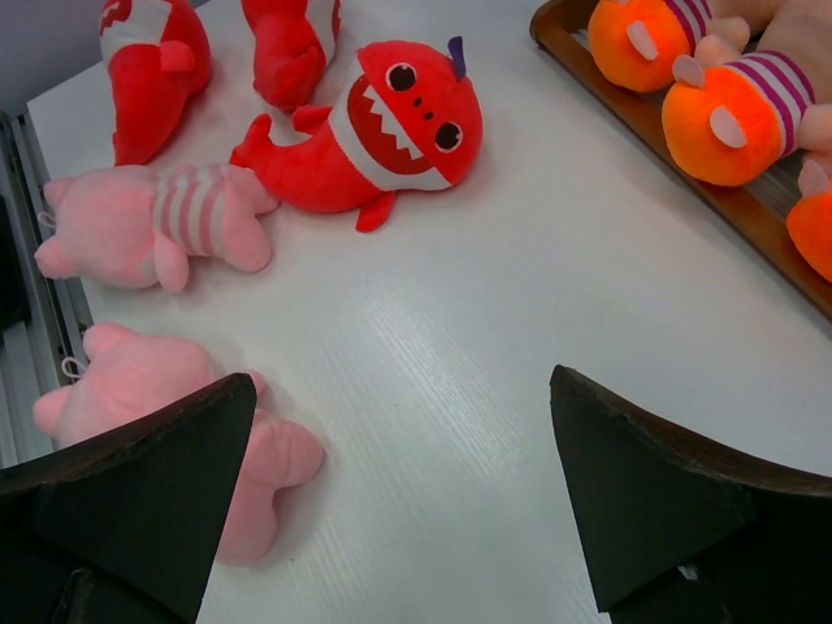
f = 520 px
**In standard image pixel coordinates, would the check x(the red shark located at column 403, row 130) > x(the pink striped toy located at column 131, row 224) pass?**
yes

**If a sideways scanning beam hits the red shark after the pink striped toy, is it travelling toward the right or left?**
right

